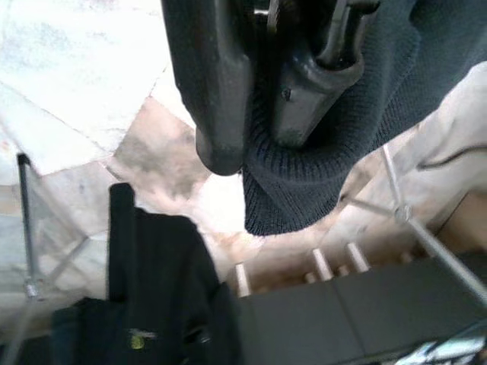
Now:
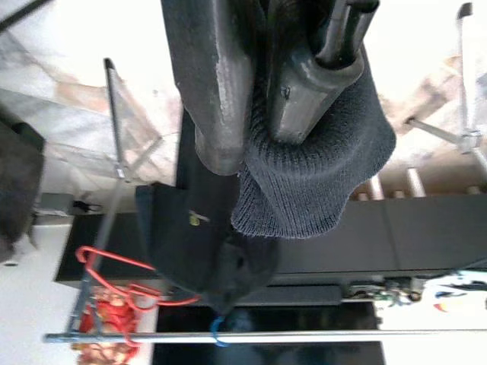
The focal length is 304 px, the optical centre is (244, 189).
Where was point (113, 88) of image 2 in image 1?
[28, 186]
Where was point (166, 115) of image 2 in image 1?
[94, 212]
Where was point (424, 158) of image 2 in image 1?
[360, 232]
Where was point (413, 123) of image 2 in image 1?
[346, 201]
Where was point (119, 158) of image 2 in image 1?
[31, 269]
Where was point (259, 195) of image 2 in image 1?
on the gripper
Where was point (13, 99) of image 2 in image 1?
out of view
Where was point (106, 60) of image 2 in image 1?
[19, 156]
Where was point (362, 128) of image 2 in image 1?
on the gripper
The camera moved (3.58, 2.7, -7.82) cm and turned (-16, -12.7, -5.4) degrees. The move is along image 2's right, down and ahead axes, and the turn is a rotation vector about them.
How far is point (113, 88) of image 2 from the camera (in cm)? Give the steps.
Match in image 1: (28, 186)
Lens distortion: small
With the camera's turn undone = (28, 186) rotated by (16, 12.7, 5.4) degrees = (114, 88)
Parallax in x = 114 - 113 = 1 px, too small to triangulate
Depth ≈ 100.8 cm
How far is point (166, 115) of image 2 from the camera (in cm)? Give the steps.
Match in image 1: (94, 212)
Lens distortion: small
With the camera's turn undone = (94, 212) rotated by (16, 12.7, 5.4) degrees = (171, 117)
Parallax in x = 171 - 166 = 5 px, too small to triangulate
Depth ≈ 120.0 cm
